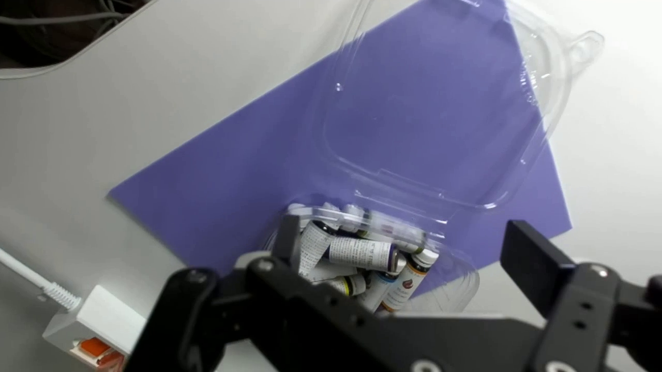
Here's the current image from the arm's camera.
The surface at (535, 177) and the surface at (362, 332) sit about 0.30 m from each other.
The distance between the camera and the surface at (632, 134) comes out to 0.32 m.
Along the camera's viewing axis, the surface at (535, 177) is 0.33 m out.
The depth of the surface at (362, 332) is 0.08 m.
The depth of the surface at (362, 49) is 0.26 m.
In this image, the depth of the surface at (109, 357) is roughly 0.36 m.
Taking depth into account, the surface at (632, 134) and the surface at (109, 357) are 0.51 m apart.
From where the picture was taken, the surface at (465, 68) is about 0.28 m away.
